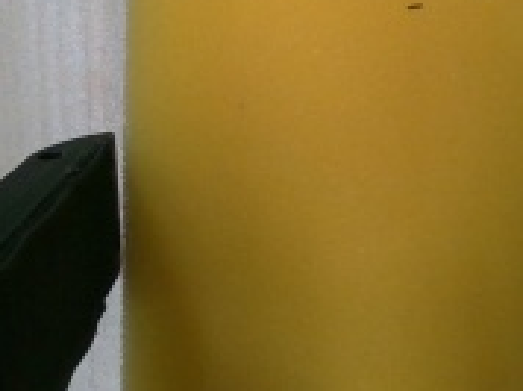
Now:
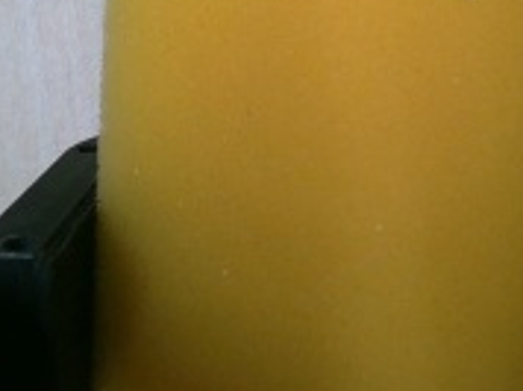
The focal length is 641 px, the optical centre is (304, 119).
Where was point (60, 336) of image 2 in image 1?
on the gripper
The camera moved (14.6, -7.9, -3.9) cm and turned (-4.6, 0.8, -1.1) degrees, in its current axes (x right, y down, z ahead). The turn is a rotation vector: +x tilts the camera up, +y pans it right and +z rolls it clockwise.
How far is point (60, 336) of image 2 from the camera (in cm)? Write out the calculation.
In image 1: it moves with the camera, so can't triangulate
Estimated depth: about 6.2 cm
